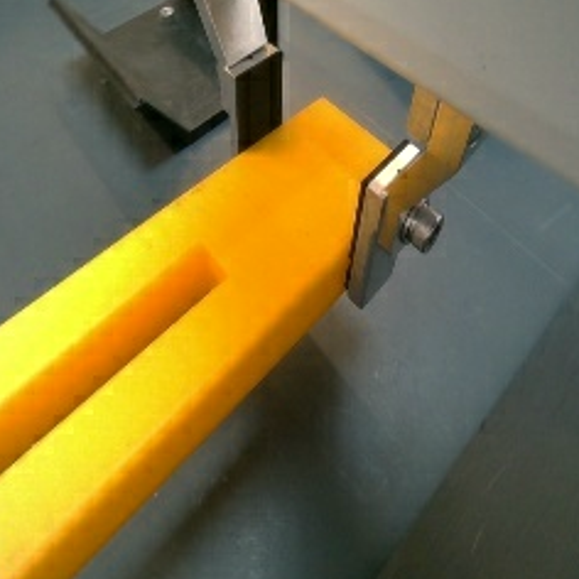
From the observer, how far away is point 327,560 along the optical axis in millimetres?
146

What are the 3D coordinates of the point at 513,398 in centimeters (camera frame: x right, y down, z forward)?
(9.5, 3.5, 16.3)

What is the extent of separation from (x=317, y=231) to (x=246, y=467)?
85 millimetres

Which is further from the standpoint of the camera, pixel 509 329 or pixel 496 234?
pixel 496 234

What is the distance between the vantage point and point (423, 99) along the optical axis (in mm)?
97

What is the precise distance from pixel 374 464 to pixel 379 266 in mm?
77

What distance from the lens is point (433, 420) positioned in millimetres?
171

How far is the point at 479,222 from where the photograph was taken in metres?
0.224

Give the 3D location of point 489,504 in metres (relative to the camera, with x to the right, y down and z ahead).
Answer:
(0.070, 0.056, 0.133)

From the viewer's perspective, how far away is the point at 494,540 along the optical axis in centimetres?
12.3

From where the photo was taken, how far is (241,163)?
0.436 ft

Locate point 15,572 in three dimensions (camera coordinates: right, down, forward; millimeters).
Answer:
(-55, 43, 75)

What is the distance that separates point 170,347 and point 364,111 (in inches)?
8.45

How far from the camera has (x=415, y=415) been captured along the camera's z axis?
0.566 ft

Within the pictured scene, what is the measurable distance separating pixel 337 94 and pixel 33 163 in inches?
8.10

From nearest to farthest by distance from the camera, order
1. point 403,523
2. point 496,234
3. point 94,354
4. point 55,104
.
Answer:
point 94,354, point 403,523, point 496,234, point 55,104

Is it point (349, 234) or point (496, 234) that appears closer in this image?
point (349, 234)

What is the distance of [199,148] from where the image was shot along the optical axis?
0.249m

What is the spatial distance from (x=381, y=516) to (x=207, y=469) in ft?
0.240

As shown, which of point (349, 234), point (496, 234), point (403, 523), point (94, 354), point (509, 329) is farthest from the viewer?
point (496, 234)

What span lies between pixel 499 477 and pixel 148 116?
25.6 centimetres

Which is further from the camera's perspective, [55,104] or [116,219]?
[55,104]

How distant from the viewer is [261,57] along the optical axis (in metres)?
0.129
